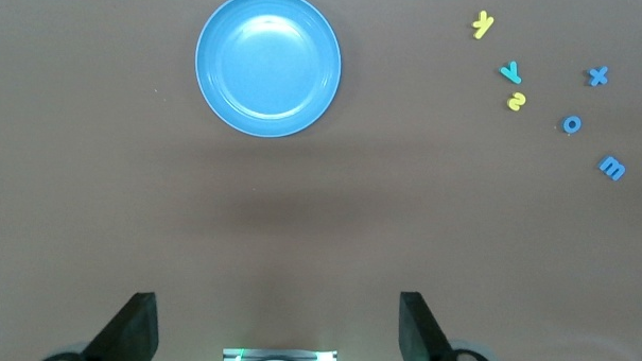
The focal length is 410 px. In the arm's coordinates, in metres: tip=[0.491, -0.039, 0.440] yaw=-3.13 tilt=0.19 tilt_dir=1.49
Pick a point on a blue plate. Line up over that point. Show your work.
Blue plate: pixel (266, 63)
Going straight down, the gripper lands at: (303, 105)
Error right in the image: about -0.049 m
Error up in the image: about 0.060 m
Image right, in the arm's axes = (cos(yaw), sin(yaw)) = (cos(-3.13), sin(-3.13)) = (-1.000, -0.012)
Image up, in the arm's axes = (-sin(yaw), cos(yaw)) = (0.012, -1.000)
Move = error right * image right + error up * image up = -0.049 * (-1.000, -0.012) + 0.060 * (0.012, -1.000) = (0.050, -0.059) m
Target = tip + move = (0.491, -0.039) + (0.050, -0.059) = (0.541, -0.098) m
Length of the move = sqrt(0.050^2 + (-0.059)^2) = 0.077 m
Lined up before the move (within 0.02 m)? 0.077 >= 0.02, so no
